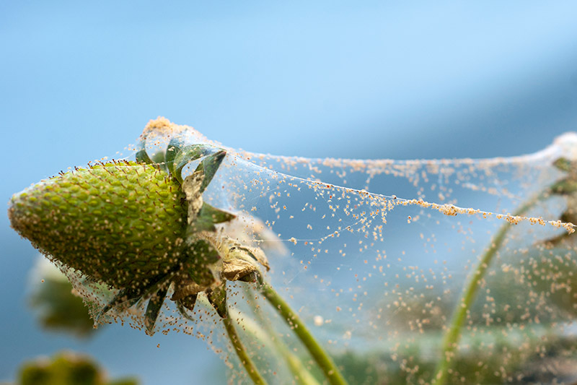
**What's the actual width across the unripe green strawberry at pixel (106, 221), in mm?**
15 millimeters

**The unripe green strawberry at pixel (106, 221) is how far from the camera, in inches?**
3.0 inches

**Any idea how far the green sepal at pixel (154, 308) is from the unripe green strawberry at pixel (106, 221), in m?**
0.014 meters

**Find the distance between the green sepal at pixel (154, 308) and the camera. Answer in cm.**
8.3 centimeters

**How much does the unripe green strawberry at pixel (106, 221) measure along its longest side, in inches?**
0.9 inches

